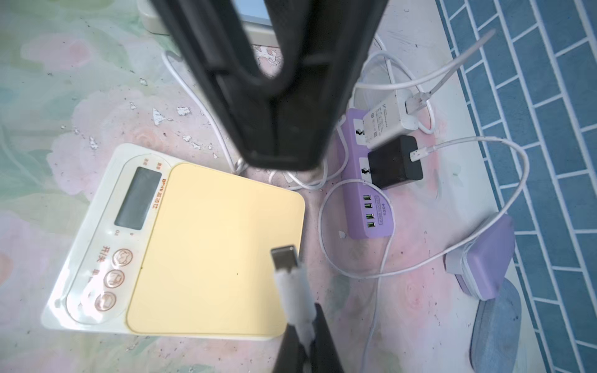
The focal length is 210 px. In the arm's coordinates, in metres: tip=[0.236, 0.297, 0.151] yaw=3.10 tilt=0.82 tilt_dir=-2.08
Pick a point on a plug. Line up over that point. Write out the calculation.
Plug: at (284, 256)
Spot straight below the gripper: (251, 281)
Error right in the image ≈ -0.014 m (as if seen from straight overhead; perspective puts the point's pixel right of the landing spot)
Error up in the image ≈ 0.022 m
Image right, in the arm's axes = (cos(yaw), sin(yaw)) = (cos(3.10), sin(3.10)) = (-0.999, 0.042)
Image up, in the arm's axes = (-sin(yaw), cos(yaw)) = (-0.042, -0.999)
Move = error right * image right + error up * image up = -0.014 * (-0.999, 0.042) + 0.022 * (-0.042, -0.999) = (0.013, -0.023) m
Target = tip + move = (0.236, 0.297) + (0.013, -0.023) = (0.249, 0.274) m
Length of the move = sqrt(0.013^2 + (-0.023)^2) = 0.026 m
Lined up before the move (within 0.02 m)? 0.026 >= 0.02, so no
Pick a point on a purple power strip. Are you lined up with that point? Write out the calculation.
Purple power strip: at (367, 207)
Spot straight below the gripper: (251, 281)
Error right in the image ≈ 0.143 m
Error up in the image ≈ 0.075 m
Image right, in the arm's axes = (cos(yaw), sin(yaw)) = (cos(3.10), sin(3.10)) = (-0.999, 0.042)
Image up, in the arm's axes = (-sin(yaw), cos(yaw)) = (-0.042, -0.999)
Move = error right * image right + error up * image up = 0.143 * (-0.999, 0.042) + 0.075 * (-0.042, -0.999) = (-0.146, -0.069) m
Target = tip + move = (0.236, 0.297) + (-0.146, -0.069) = (0.090, 0.228) m
Length of the move = sqrt((-0.146)^2 + (-0.069)^2) = 0.161 m
Lined up (within 0.02 m)? 0.161 >= 0.02, so no
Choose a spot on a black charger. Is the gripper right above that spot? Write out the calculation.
Black charger: at (395, 162)
Spot straight below the gripper: (251, 281)
Error right in the image ≈ 0.145 m
Error up in the image ≈ 0.115 m
Image right, in the arm's axes = (cos(yaw), sin(yaw)) = (cos(3.10), sin(3.10)) = (-0.999, 0.042)
Image up, in the arm's axes = (-sin(yaw), cos(yaw)) = (-0.042, -0.999)
Move = error right * image right + error up * image up = 0.145 * (-0.999, 0.042) + 0.115 * (-0.042, -0.999) = (-0.150, -0.109) m
Target = tip + move = (0.236, 0.297) + (-0.150, -0.109) = (0.086, 0.188) m
Length of the move = sqrt((-0.150)^2 + (-0.109)^2) = 0.185 m
Lined up (within 0.02 m)? 0.185 >= 0.02, so no
